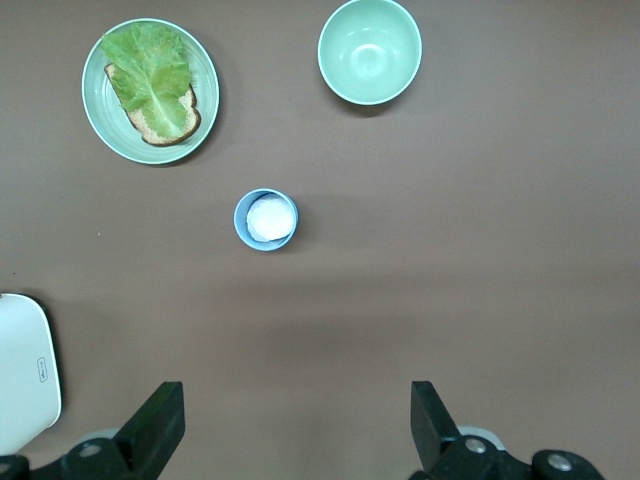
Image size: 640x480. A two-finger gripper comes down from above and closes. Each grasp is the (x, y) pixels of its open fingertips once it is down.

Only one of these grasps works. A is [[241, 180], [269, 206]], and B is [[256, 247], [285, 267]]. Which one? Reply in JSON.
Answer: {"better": "A", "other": "finger_hits_object"}

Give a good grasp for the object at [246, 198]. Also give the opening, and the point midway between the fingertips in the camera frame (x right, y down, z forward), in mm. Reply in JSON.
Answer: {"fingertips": [[272, 234], [281, 253]], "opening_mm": 29, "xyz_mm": [-67, 0, 561]}

